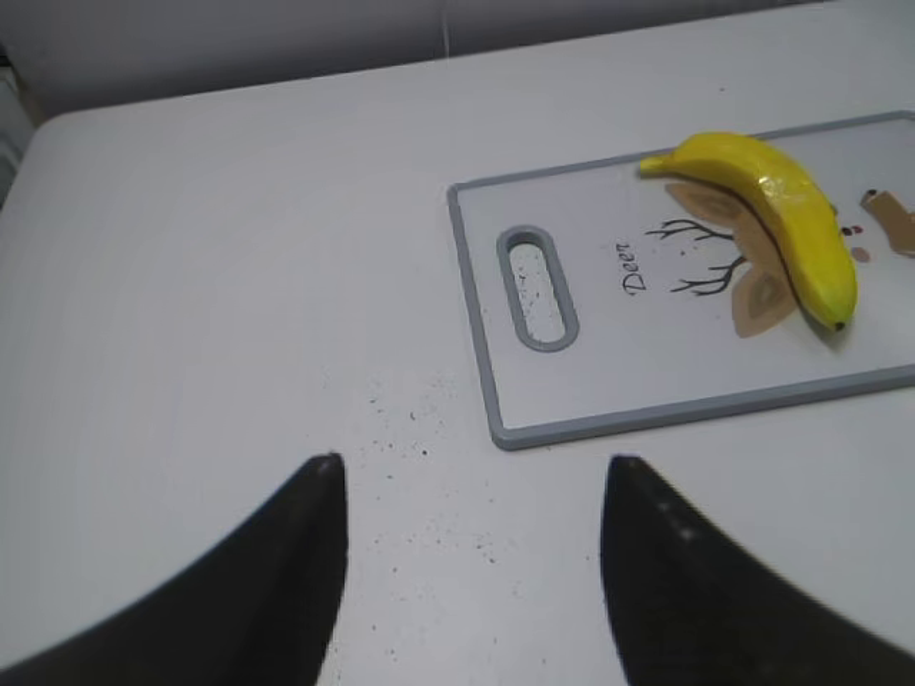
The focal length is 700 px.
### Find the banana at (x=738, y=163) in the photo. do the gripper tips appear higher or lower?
Lower.

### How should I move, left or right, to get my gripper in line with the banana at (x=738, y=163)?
Right.

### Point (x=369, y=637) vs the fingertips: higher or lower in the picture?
Lower.

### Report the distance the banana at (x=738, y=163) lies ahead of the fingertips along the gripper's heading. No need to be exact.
~39 cm.

